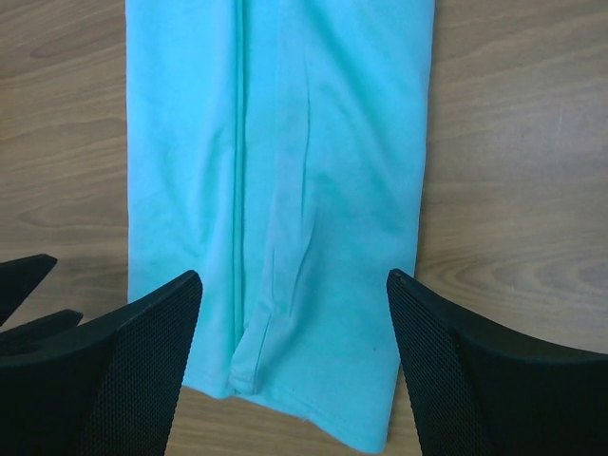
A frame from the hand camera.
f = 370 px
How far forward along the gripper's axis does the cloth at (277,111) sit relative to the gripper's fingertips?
12.7 cm
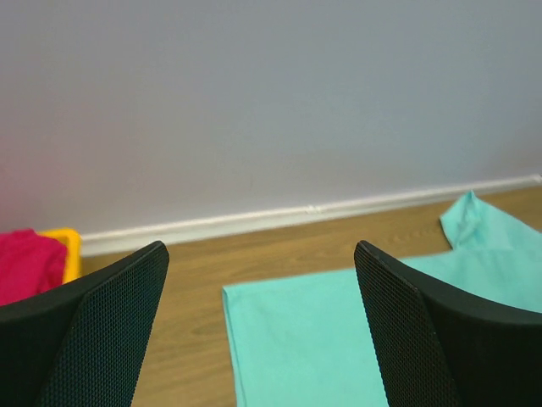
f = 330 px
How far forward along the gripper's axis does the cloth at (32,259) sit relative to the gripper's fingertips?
10.7 cm
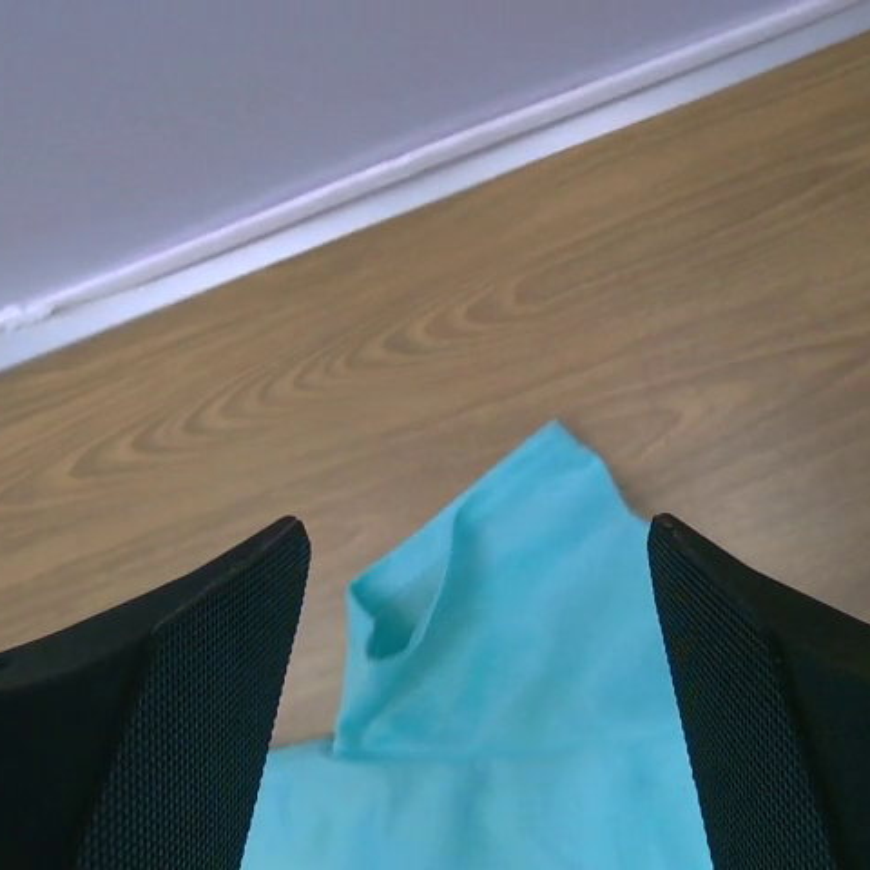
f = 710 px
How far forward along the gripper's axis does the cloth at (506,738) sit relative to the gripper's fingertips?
1.5 cm
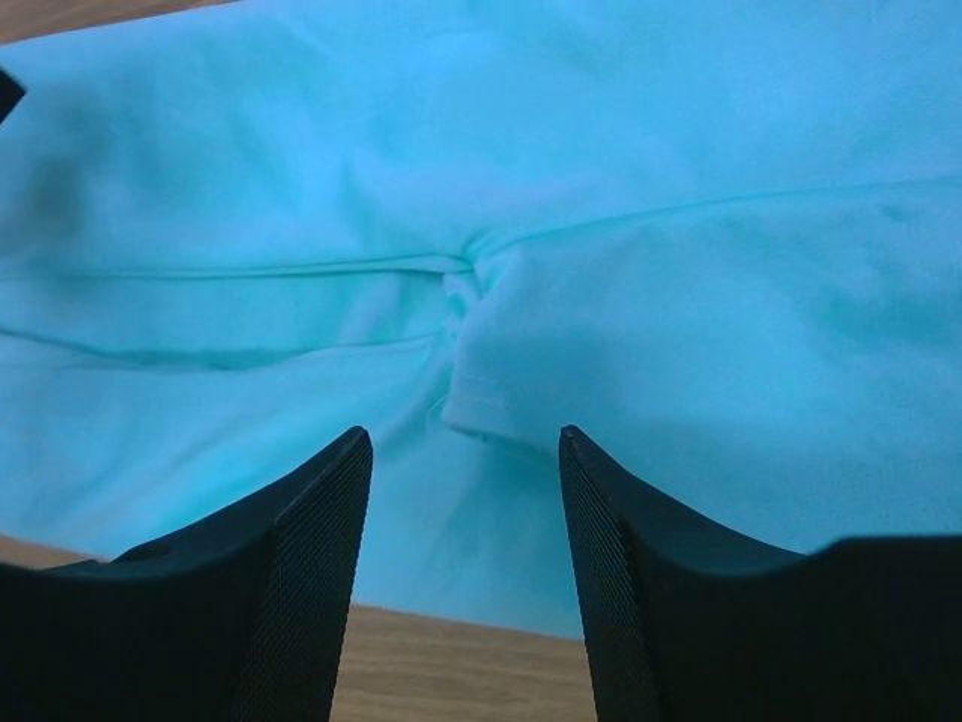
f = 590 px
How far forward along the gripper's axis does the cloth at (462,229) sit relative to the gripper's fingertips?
8.3 cm
